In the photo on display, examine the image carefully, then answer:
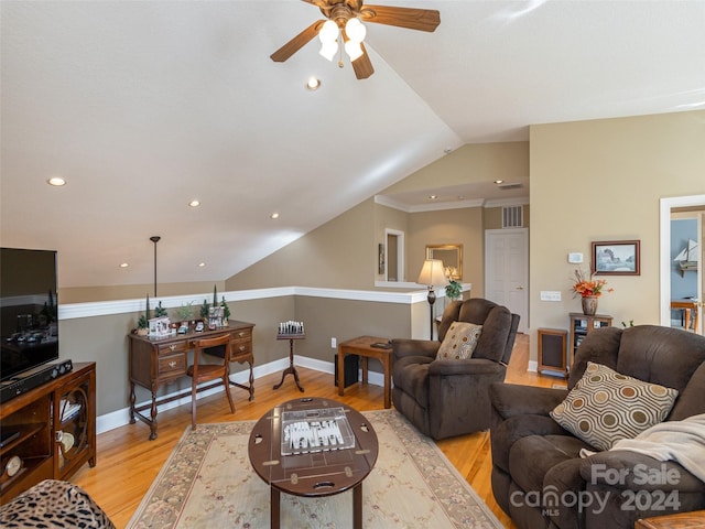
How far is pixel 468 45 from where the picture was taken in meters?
2.70

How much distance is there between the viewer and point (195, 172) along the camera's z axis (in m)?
3.58

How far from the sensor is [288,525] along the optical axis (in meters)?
1.88

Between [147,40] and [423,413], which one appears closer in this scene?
[147,40]

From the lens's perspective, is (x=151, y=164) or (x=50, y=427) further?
(x=151, y=164)

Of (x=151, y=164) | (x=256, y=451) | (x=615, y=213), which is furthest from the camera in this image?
(x=615, y=213)

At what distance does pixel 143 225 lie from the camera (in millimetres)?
4223

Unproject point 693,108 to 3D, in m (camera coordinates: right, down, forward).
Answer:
(3.72, -1.70, 3.74)

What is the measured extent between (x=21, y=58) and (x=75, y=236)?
2461mm

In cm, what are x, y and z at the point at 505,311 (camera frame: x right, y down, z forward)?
(130, 40, 293)

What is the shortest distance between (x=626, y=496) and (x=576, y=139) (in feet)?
13.9

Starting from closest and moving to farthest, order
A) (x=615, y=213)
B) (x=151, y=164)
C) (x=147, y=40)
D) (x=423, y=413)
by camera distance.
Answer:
(x=147, y=40) < (x=423, y=413) < (x=151, y=164) < (x=615, y=213)

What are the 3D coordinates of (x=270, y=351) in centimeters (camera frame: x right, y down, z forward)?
(-106, 112, 443)

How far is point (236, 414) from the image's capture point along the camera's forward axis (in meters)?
3.24

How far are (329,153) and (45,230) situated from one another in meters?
3.18

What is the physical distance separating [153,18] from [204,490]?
9.47ft

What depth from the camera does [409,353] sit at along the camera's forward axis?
3270mm

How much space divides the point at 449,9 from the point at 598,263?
135 inches

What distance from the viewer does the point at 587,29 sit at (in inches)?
97.8

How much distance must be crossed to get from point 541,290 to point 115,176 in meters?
4.95

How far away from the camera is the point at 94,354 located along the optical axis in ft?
9.50

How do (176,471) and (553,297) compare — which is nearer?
(176,471)

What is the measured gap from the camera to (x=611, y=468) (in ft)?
3.96
